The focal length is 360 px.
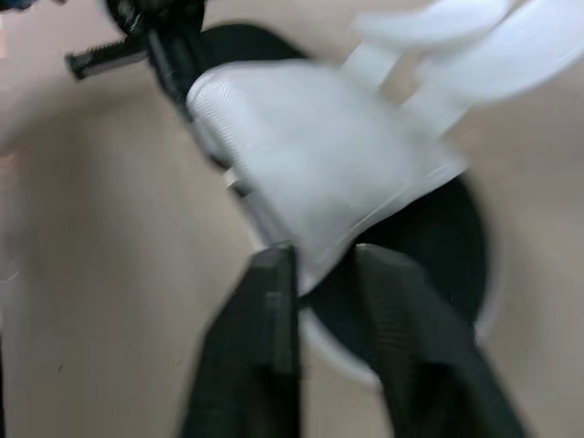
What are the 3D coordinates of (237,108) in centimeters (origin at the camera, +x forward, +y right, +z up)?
(14.9, -2.3, 4.7)

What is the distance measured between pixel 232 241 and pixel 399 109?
105 mm

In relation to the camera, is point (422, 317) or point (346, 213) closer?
point (422, 317)

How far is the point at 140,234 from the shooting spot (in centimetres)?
20.2

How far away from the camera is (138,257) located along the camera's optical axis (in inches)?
7.62

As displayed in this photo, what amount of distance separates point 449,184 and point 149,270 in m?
0.153

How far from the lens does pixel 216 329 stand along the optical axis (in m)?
0.064

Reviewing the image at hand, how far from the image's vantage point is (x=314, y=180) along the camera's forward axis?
0.134 metres

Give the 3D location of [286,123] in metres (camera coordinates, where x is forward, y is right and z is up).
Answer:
(0.147, -0.003, 0.040)

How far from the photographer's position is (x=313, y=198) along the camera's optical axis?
0.130 meters

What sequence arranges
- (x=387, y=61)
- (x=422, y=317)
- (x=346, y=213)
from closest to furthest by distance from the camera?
1. (x=422, y=317)
2. (x=346, y=213)
3. (x=387, y=61)

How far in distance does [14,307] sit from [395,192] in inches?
8.03

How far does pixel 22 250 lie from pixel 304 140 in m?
0.185

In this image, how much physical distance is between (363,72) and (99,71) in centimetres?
15.8

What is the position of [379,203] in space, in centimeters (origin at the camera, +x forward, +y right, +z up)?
(13.0, 3.1, 0.6)

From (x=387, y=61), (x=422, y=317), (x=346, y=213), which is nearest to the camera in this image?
(x=422, y=317)

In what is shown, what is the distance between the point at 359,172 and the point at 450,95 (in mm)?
60

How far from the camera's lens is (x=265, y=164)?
0.138 metres

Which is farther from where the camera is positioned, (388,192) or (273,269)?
(388,192)

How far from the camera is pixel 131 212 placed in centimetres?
21.2

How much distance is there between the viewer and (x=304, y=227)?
126 millimetres

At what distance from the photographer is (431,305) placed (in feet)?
0.218

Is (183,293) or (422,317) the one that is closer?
(422,317)
